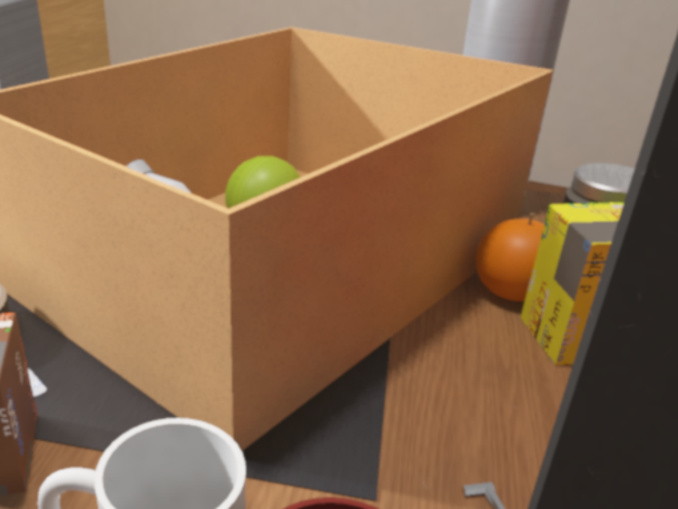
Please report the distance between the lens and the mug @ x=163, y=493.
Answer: Approximately 0.331m.
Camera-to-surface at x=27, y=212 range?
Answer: Approximately 0.472m.
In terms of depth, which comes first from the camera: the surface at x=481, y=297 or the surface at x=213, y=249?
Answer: The surface at x=213, y=249.
